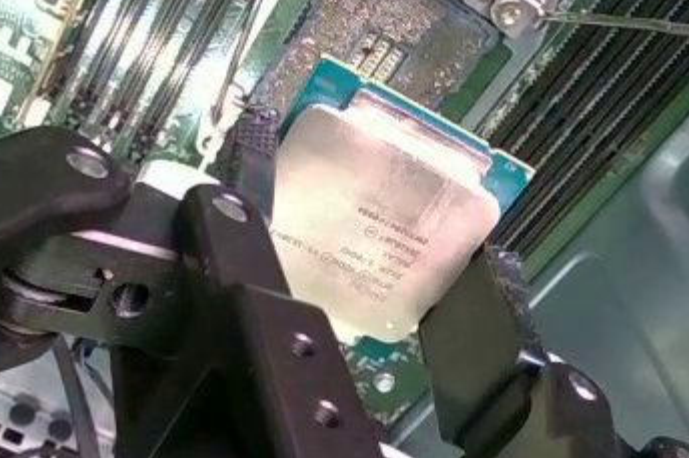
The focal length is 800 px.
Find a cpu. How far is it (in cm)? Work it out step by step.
Position in the image: (391, 215)
Edge pixels: (275, 157), (464, 266)
Span in the image = √((464 - 275)² + (266 - 157)²) = 218 px
Actual span ≈ 4.2 cm
Depth = focal length · actual span / span in the image = 800 · 4.2 / 218 = 15.4 cm
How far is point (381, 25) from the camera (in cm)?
22.6
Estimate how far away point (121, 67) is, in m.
0.233
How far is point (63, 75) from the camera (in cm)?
23.3
